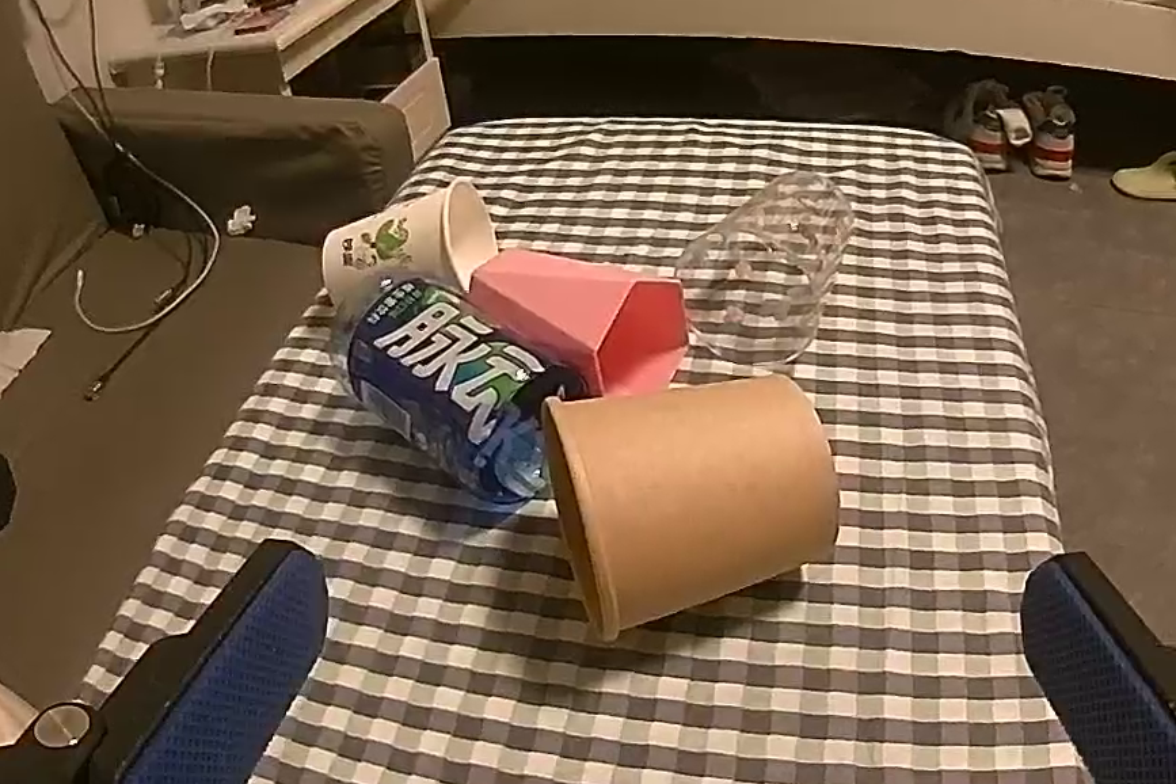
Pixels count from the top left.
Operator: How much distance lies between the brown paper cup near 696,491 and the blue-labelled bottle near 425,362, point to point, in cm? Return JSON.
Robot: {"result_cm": 13.1}
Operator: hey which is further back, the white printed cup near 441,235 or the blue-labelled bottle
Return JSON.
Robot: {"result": "white printed cup"}
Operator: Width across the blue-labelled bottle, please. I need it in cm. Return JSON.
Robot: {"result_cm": 5.7}
